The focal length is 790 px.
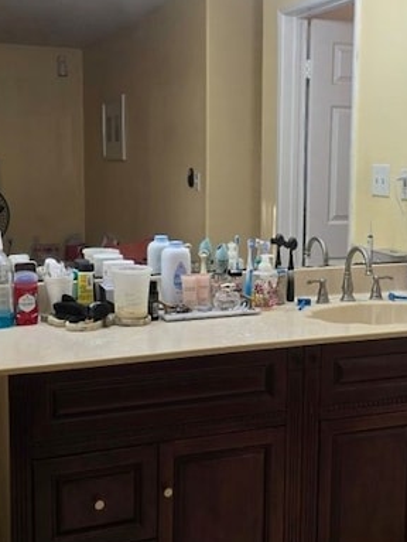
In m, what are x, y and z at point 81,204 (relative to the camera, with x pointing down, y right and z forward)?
(-0.20, -0.36, 2.33)

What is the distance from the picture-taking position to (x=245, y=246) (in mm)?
2507

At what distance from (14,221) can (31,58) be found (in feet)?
1.53

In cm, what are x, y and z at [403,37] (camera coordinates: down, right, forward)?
(-78, 67, 256)

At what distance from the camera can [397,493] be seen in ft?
7.13

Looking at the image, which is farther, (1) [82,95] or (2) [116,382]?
(1) [82,95]

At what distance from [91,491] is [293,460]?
0.52 metres

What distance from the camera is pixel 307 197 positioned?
2594 millimetres

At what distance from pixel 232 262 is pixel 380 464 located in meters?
0.74

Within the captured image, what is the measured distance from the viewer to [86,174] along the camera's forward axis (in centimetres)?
233

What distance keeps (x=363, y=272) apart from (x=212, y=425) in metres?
0.93

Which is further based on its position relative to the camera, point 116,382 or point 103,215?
point 103,215

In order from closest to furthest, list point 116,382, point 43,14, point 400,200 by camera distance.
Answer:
point 116,382, point 43,14, point 400,200

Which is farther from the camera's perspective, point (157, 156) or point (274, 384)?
point (157, 156)

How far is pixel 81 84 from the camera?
2.31 m

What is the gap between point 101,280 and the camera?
2271 millimetres

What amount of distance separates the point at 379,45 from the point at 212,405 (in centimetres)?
137

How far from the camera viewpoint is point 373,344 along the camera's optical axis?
207cm

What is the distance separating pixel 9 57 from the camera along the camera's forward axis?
223cm

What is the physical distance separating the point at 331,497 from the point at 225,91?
4.06 feet

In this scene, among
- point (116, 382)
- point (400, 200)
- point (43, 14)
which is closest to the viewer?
point (116, 382)

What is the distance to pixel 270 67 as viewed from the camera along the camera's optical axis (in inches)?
98.0

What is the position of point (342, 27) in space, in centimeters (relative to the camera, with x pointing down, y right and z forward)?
(-80, 46, 255)
